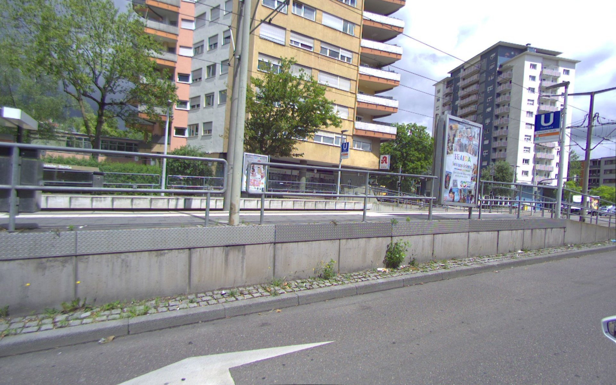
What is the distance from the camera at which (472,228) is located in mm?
7296

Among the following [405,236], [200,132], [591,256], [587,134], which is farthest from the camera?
[200,132]

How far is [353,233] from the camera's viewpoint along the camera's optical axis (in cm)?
555

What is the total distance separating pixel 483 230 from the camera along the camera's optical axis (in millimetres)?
7530

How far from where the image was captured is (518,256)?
7389 millimetres

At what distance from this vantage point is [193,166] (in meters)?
23.5

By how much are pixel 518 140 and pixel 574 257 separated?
82035mm

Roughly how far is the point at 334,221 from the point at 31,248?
12.6 ft

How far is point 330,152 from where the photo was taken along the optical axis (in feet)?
104

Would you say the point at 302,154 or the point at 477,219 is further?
the point at 302,154

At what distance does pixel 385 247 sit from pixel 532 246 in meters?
5.44

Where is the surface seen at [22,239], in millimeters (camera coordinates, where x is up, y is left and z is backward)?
(-437, 2954, -3247)

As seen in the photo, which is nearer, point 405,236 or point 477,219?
point 405,236

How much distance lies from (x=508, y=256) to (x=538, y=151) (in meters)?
86.5

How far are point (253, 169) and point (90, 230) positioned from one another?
41.5ft

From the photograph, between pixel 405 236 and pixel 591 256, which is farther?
pixel 591 256

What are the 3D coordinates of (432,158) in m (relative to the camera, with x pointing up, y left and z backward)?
(0.77, -2.64, -6.83)

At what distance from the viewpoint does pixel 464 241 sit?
23.7ft

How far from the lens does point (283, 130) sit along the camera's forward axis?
87.8ft

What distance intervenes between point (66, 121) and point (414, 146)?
40787mm

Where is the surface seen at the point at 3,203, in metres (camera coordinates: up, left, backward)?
(-0.09, 3.18, -3.28)

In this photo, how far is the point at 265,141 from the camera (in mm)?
24663

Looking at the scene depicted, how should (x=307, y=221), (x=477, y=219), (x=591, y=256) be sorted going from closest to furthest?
(x=307, y=221), (x=477, y=219), (x=591, y=256)
